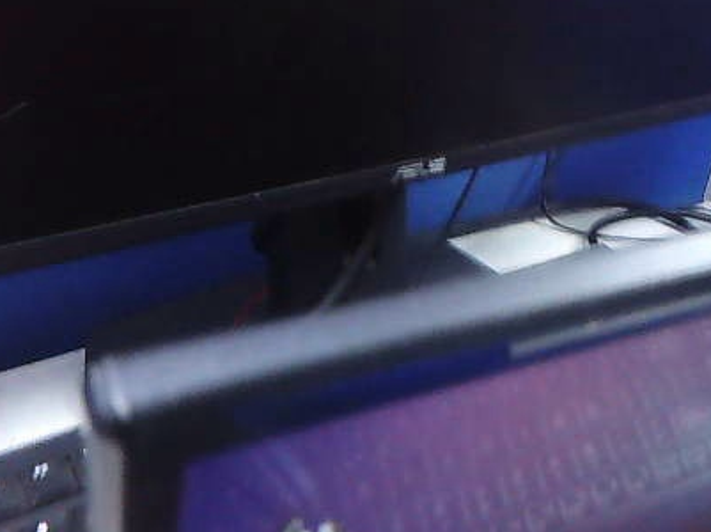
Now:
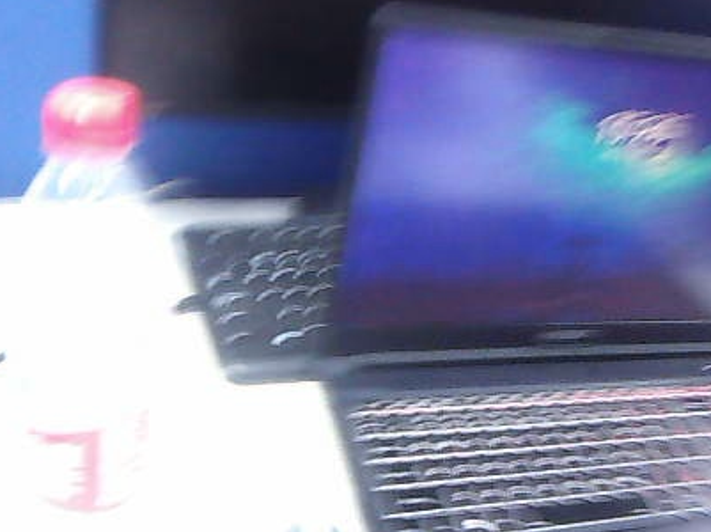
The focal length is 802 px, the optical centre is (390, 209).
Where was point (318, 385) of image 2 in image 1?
out of view
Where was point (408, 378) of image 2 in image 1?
out of view
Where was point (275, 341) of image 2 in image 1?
out of view
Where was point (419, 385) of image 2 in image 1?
out of view
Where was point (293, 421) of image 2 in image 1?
out of view
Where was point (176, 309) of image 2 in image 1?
out of view
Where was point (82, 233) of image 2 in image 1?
out of view
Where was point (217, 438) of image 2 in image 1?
out of view
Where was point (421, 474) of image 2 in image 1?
out of view
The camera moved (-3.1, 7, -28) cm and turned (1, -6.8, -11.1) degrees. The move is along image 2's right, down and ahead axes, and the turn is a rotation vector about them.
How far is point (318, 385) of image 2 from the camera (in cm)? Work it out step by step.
Match in image 1: out of view, so can't triangulate
Depth by eye ≈ 51.7 cm
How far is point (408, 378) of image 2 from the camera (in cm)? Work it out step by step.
Match in image 1: out of view, so can't triangulate
Depth by eye ≈ 52.5 cm
